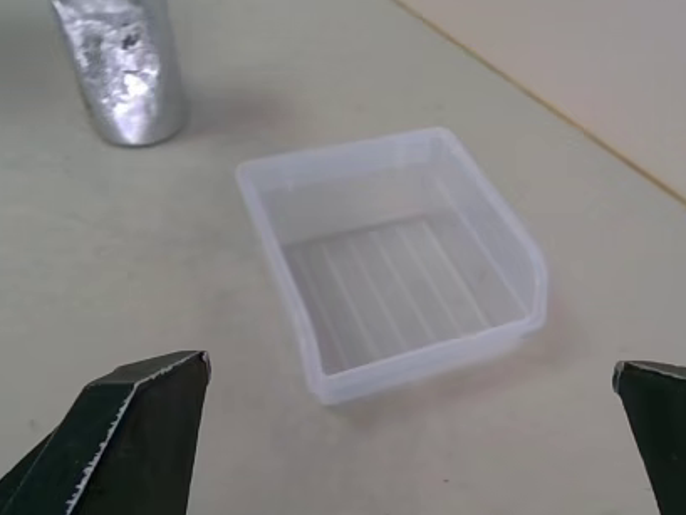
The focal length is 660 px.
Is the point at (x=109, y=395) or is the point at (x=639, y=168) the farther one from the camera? The point at (x=639, y=168).
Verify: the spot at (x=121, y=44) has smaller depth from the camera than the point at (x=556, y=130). Yes.
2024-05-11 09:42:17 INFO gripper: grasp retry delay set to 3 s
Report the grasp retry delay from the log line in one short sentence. The grasp retry delay is 3 s.
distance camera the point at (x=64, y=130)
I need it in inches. 14.4 in.
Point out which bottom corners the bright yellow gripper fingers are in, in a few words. Both, but they're dark, not yellow
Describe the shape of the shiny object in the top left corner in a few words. Roughly cylindrical
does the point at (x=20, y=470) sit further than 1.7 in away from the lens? Yes.
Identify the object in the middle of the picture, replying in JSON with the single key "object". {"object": "translucent plastic tray"}
